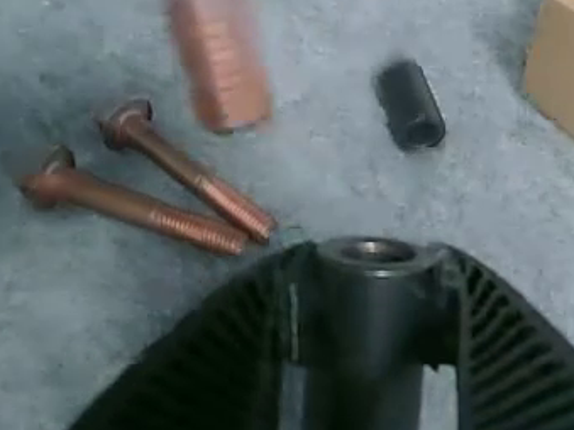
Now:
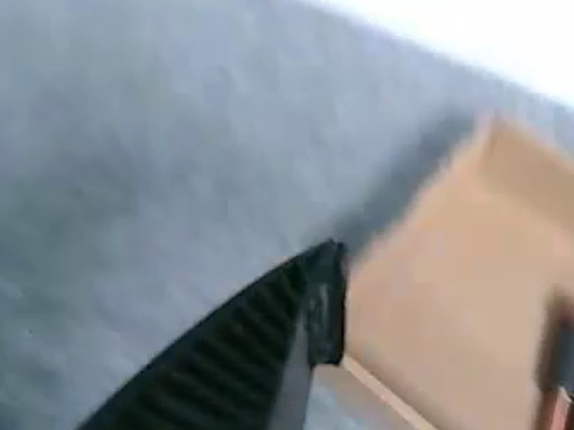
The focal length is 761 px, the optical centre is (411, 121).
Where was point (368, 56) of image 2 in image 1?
out of view
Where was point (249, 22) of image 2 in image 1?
out of view
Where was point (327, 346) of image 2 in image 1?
on the gripper
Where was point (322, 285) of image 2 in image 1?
on the gripper
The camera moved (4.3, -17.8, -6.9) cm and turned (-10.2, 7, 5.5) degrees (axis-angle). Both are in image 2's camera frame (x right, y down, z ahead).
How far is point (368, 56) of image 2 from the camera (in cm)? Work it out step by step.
In image 1: out of view, so can't triangulate
Depth by eye ~ 47.7 cm
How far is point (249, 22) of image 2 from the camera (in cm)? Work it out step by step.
In image 1: out of view, so can't triangulate
Depth by eye ~ 47.9 cm
